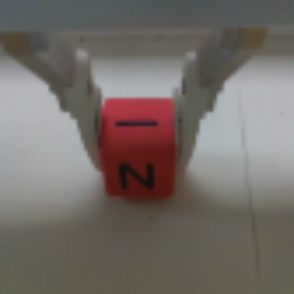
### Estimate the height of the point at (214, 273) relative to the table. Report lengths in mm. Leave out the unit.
0

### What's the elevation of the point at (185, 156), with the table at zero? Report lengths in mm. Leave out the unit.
18

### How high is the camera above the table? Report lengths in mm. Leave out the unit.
166

